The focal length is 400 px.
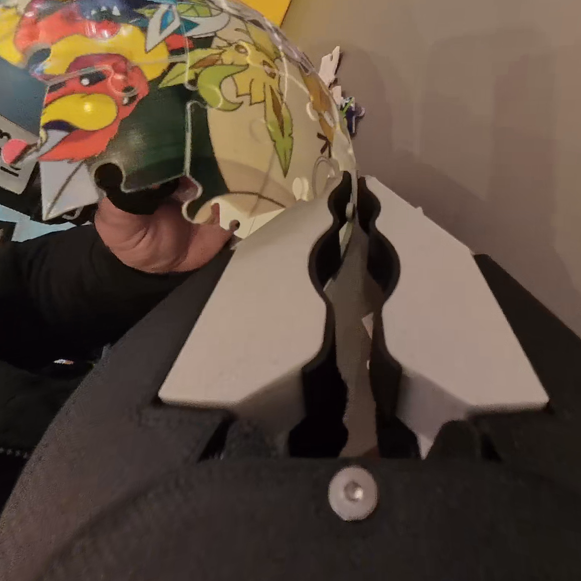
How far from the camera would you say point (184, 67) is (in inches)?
3.61

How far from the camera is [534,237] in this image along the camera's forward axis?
0.119 meters

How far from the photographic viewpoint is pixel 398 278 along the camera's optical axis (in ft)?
0.285

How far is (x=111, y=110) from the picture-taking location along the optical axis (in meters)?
0.088

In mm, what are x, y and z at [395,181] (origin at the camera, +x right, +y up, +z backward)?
(52, 55, -187)

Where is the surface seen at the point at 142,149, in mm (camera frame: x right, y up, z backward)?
(-32, 32, -90)

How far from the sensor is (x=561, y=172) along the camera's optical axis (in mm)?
111

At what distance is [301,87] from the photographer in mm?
109

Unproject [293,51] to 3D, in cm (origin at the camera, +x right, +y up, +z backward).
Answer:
(0.1, 7.5, -11.5)

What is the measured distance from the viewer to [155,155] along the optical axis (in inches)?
3.56

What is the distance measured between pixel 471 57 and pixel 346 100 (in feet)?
0.317

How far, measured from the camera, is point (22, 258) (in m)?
0.428

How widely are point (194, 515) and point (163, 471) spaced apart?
1.0 cm

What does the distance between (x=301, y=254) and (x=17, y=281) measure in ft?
1.324

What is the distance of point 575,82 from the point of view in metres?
0.107

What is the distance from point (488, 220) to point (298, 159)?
0.077m

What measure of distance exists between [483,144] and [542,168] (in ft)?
0.095
